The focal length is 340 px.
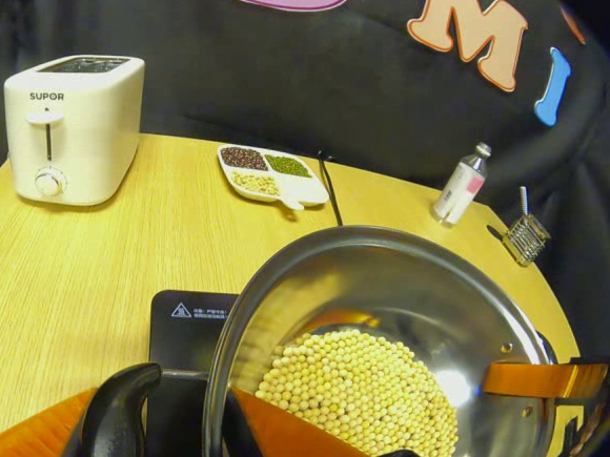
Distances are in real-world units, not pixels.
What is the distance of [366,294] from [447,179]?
0.656 metres

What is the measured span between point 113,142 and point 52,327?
219 millimetres

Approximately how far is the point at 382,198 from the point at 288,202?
0.243m

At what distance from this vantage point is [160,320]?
0.641 feet

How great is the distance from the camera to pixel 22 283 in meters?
0.208

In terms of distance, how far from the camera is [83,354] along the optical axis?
0.621 feet

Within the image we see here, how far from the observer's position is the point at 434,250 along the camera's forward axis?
0.226 metres

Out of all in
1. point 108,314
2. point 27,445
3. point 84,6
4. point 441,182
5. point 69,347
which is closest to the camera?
point 27,445

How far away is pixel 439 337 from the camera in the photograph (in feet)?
0.809

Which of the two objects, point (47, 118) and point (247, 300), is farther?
point (47, 118)

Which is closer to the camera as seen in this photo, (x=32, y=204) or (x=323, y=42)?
(x=32, y=204)

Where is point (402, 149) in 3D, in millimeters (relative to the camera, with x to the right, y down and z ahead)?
(224, -188, 700)

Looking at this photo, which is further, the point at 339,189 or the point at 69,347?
the point at 339,189

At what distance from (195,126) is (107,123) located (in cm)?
33.9

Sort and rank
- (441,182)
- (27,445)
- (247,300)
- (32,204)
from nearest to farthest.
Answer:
1. (27,445)
2. (247,300)
3. (32,204)
4. (441,182)

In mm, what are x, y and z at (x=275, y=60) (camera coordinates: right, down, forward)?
(-22, -338, 540)

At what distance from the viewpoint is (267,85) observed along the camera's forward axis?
56.9 centimetres

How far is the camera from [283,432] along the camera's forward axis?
0.097 metres

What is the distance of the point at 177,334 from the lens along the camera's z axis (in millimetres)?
192

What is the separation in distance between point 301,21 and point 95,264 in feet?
1.800

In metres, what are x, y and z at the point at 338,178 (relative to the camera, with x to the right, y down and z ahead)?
(0.065, -0.102, 0.613)

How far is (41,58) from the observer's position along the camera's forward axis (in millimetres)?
373

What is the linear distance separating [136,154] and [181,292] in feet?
1.083
